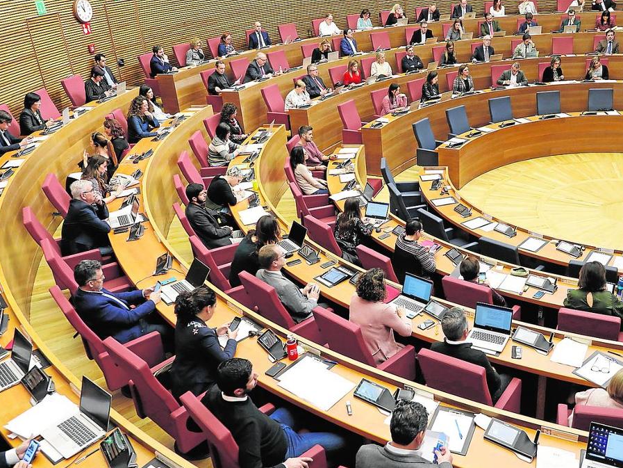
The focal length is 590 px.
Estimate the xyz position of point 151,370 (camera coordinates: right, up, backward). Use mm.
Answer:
(-993, -849, -3716)

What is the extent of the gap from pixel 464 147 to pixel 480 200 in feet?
2.90

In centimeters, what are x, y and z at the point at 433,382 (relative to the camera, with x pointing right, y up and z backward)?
(79, -97, -382)

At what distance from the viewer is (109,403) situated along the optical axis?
3223 mm

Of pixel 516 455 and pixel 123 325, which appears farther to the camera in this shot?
pixel 123 325

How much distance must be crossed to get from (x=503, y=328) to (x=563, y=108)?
8.12 metres

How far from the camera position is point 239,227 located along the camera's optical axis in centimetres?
649

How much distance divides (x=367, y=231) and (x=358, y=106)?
5.11 meters

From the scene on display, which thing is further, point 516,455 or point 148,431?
point 148,431

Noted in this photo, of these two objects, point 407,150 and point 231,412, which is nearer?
point 231,412

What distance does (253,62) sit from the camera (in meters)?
11.2

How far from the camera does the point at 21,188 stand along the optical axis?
673 centimetres

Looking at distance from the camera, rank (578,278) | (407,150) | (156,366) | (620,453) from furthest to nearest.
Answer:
(407,150)
(578,278)
(156,366)
(620,453)

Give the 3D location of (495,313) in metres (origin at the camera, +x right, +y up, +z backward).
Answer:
(1.37, -0.59, -4.33)

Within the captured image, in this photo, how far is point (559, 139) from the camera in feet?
34.5

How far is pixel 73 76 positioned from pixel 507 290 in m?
8.16

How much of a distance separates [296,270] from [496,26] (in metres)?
10.4

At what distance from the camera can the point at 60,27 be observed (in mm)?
10092

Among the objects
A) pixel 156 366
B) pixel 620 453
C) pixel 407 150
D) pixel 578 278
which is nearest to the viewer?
pixel 620 453

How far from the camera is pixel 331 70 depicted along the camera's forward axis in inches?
446

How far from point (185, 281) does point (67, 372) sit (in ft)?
4.56

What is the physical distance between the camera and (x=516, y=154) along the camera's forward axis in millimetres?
10337

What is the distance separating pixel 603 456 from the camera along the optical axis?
116 inches
